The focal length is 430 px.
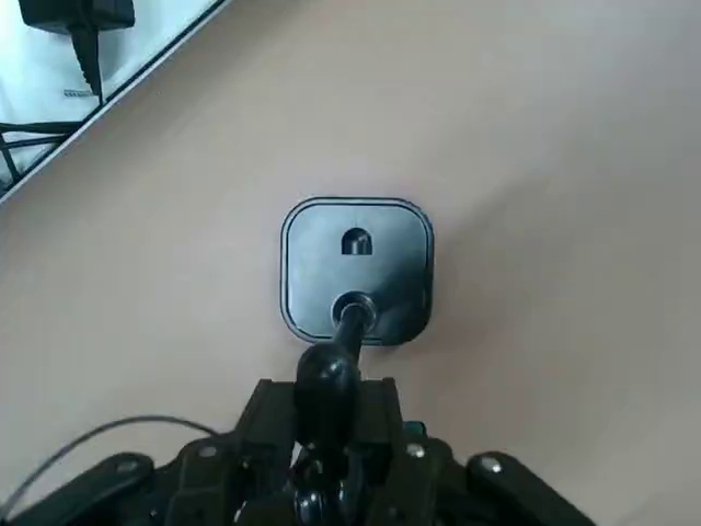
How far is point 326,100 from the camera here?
355 millimetres

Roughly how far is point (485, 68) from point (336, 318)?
242mm

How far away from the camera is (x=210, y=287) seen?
0.369 metres

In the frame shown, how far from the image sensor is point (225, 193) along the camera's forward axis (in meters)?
0.363

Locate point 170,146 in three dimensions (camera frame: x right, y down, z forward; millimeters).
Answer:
(-157, -104, 361)

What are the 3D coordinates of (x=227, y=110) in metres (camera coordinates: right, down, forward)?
(-0.107, -0.134, 0.358)

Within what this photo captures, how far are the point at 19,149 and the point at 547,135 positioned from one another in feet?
1.488

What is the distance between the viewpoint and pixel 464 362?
36.9cm

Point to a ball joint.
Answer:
[326, 376]

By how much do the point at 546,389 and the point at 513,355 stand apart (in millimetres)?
43

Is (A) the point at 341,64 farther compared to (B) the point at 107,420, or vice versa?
(B) the point at 107,420

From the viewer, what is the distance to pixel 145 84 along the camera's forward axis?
358 millimetres

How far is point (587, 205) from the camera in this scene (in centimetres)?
35.7

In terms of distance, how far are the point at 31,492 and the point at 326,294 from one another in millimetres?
330

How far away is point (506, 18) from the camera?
34.7 cm

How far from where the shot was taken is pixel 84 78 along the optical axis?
0.361 meters
